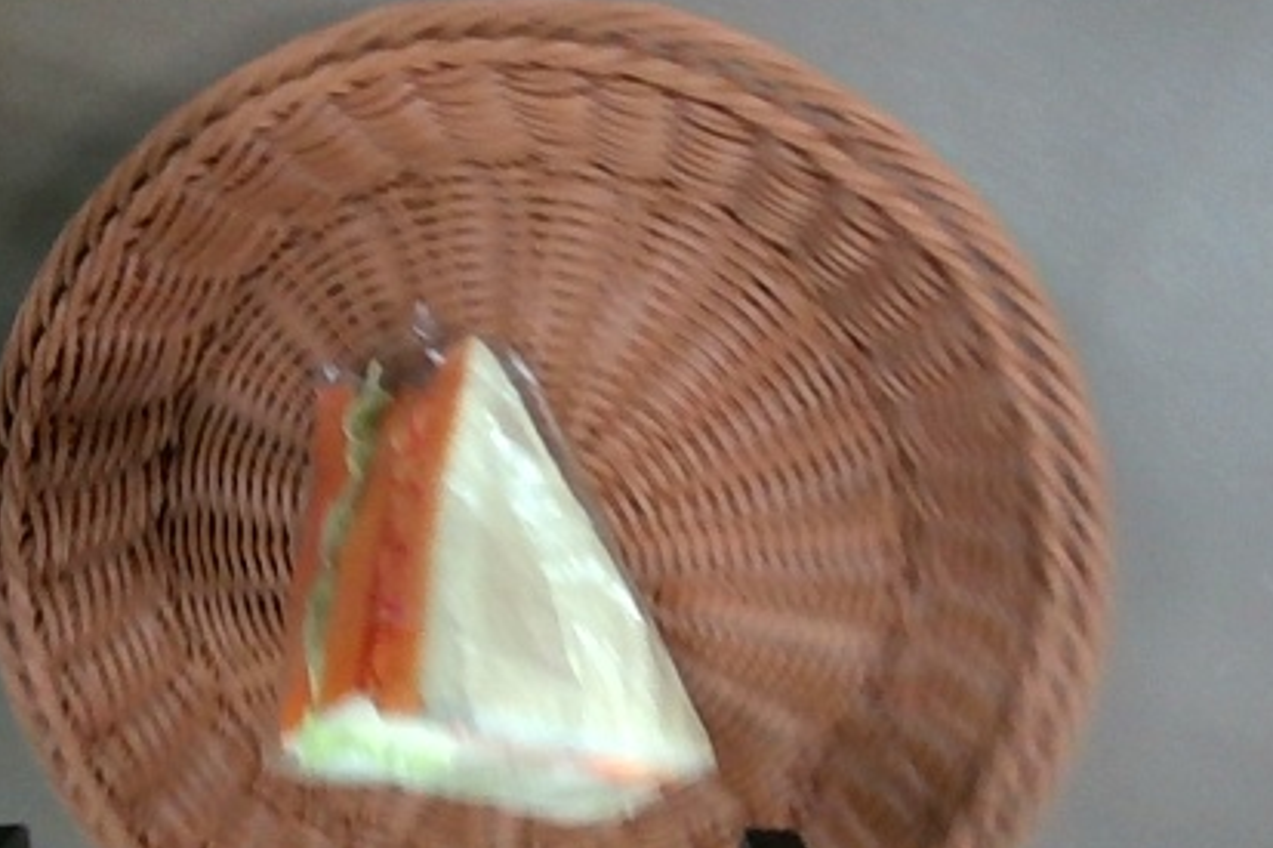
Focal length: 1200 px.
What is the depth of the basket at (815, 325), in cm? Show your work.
True span ≈ 29.1 cm
Edges: (53, 774), (1035, 283)
Apparent span = √((1035 − 53)² + (774 − 283)²) = 1098 px
Distance from the camera = focal length × true span ÷ apparent span = 1200 × 29.1 ÷ 1098 = 31.8 cm
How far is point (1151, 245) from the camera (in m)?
0.321
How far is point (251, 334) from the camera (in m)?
0.348
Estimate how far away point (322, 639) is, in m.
0.259
